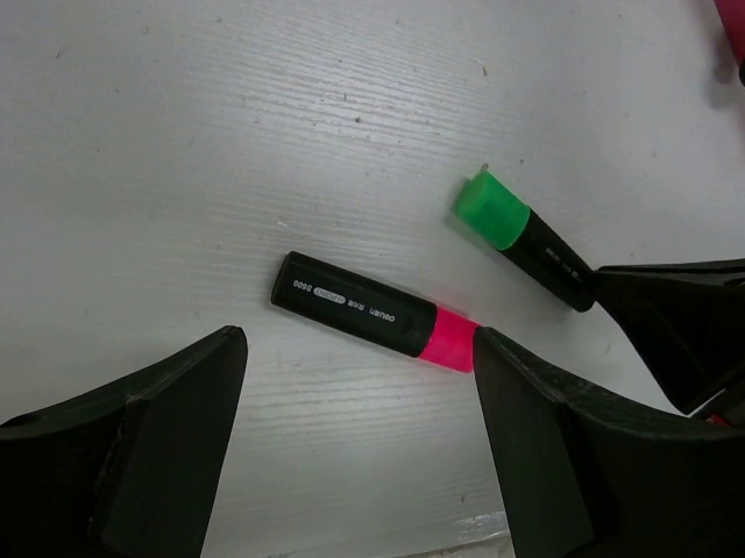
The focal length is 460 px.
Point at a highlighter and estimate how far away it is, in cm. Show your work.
Position in the image: (350, 302)
Opposite edges: (368, 341), (388, 286)
Size in pixels = sqrt((388 - 368)^2 + (341 - 286)^2) = 59 px
True size: about 2.6 cm
Depth = focal length * true size / size in pixels = 460 * 2.6 / 59 = 20.3 cm
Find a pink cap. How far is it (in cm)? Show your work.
Position in the image: (448, 349)
Opposite edges: (444, 366), (463, 318)
Size in pixels = sqrt((463 - 444)^2 + (366 - 318)^2) = 52 px
True size: about 2.5 cm
Depth = focal length * true size / size in pixels = 460 * 2.5 / 52 = 22.1 cm
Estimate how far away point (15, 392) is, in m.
0.161
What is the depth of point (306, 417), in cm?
20.8
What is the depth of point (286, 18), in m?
0.182
